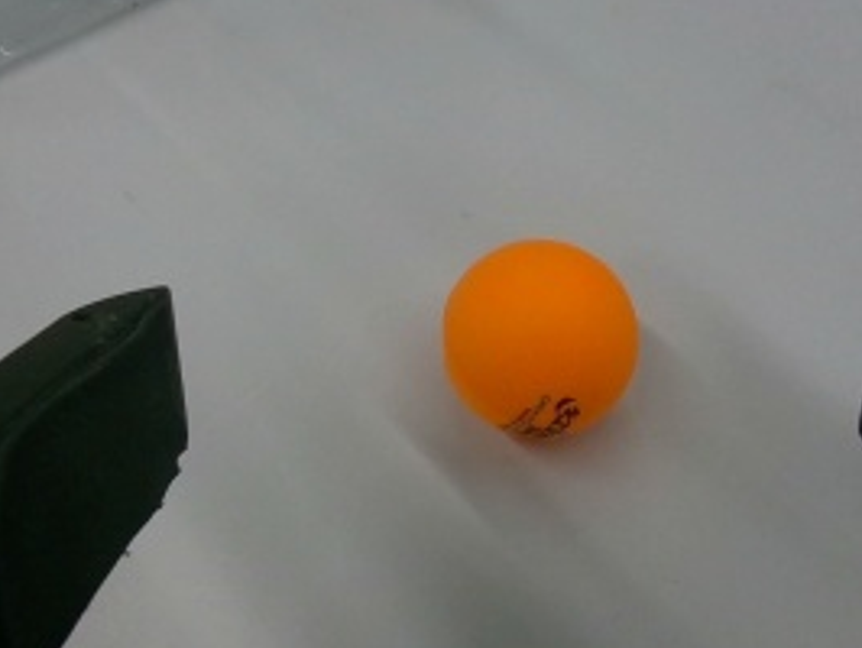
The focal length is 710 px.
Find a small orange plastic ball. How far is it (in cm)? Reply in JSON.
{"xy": [542, 338], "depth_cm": 12.5}
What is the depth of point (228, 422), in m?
0.156
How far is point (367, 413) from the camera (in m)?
0.157
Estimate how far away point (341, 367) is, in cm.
16.3
